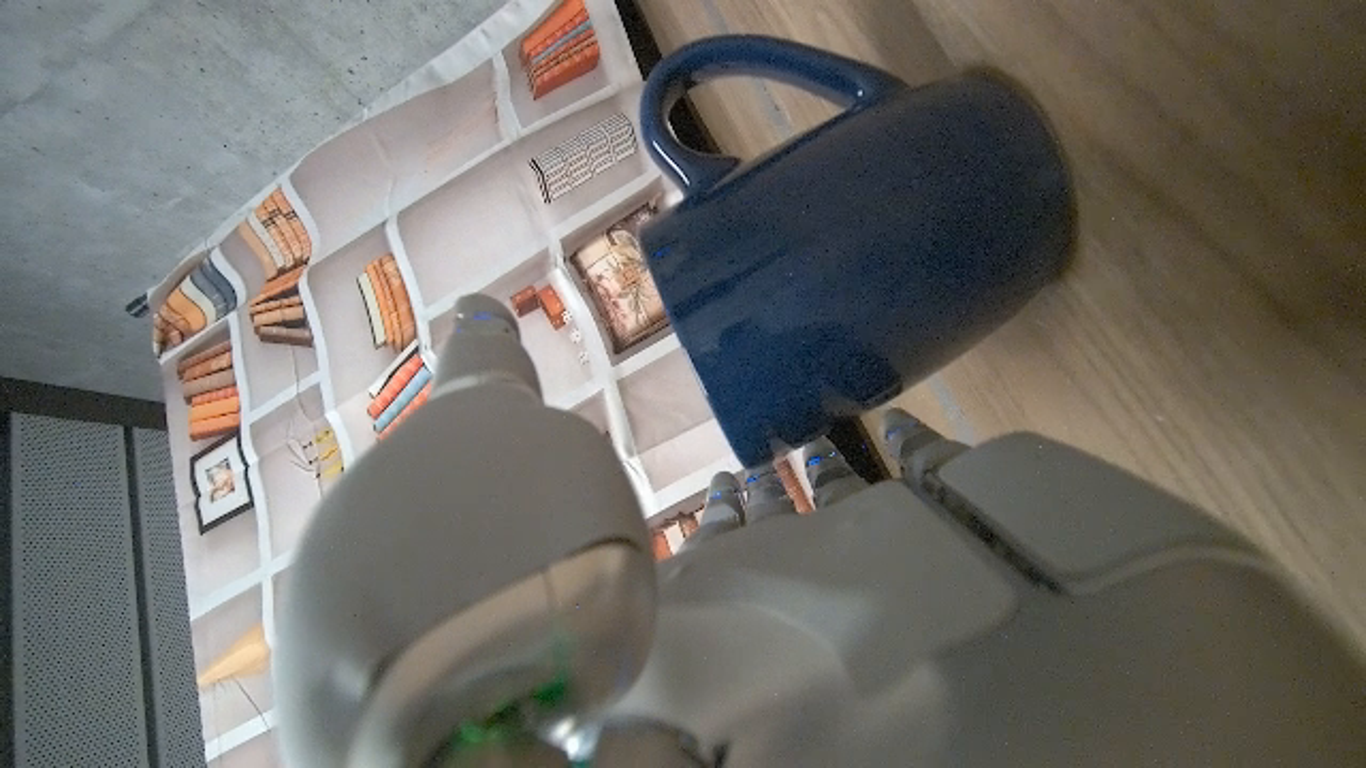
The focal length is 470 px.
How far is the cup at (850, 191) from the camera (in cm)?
11.9
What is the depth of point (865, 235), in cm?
11.3
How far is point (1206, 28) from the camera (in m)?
0.08
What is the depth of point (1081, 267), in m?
0.13
